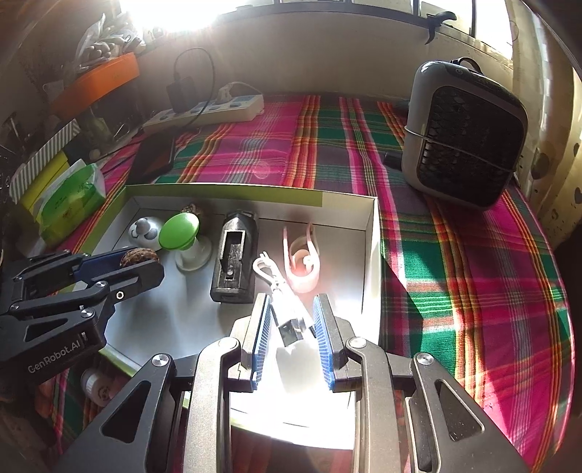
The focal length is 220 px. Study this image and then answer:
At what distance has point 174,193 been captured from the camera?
0.595 ft

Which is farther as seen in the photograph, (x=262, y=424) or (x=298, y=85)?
(x=298, y=85)

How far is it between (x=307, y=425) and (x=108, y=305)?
126mm

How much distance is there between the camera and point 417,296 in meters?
0.14

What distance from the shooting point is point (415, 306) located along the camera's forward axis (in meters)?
0.13

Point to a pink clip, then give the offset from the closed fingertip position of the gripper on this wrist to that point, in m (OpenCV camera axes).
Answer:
(302, 262), offset (0.007, -0.025, 0.015)

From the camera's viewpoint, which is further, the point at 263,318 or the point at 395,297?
the point at 395,297

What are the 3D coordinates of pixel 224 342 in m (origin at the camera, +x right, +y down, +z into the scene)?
(-0.025, 0.038, 0.080)

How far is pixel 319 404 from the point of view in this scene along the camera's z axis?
102mm

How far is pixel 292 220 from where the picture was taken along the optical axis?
0.579ft

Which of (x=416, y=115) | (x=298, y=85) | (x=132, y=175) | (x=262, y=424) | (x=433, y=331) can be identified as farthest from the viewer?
(x=298, y=85)

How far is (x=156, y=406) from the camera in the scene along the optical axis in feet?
0.15

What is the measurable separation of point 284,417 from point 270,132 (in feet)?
1.04

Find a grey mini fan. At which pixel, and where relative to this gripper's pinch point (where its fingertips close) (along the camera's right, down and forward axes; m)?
(466, 138), offset (0.144, -0.123, -0.004)

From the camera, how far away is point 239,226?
0.502ft

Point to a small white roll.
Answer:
(96, 388)

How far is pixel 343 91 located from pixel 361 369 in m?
0.50

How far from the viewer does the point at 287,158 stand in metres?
0.24

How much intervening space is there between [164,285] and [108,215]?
0.10 meters

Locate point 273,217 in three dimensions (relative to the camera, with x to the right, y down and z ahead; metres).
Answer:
(-0.013, -0.021, 0.179)
